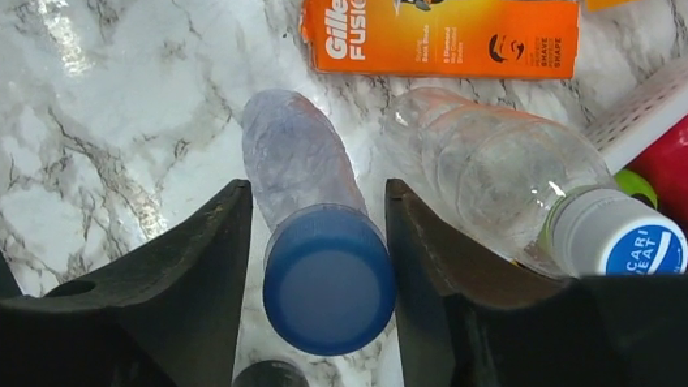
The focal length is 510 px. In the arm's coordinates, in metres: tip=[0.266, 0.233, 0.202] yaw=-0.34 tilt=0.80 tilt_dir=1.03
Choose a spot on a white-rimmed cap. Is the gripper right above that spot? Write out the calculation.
White-rimmed cap: at (616, 241)
Spot straight below the gripper: (317, 191)
Error right in the picture ≈ 0.081 m
Error up in the picture ≈ -0.014 m
Picture right, in the arm's axes = (cos(yaw), sin(yaw)) = (cos(-0.34), sin(-0.34)) = (0.943, -0.333)
Picture up, in the arm's axes = (-sin(yaw), cos(yaw)) = (0.333, 0.943)
Move = error right · picture right + error up · picture up = 0.081 · (0.943, -0.333) + (-0.014) · (0.333, 0.943) = (0.072, -0.040) m
Goal = tip + move = (0.266, 0.233) + (0.072, -0.040) = (0.338, 0.193) m
Length of the move = √(0.072² + (-0.040)²) = 0.082 m
Lined up (within 0.02 m)? 0.082 ≥ 0.02, so no
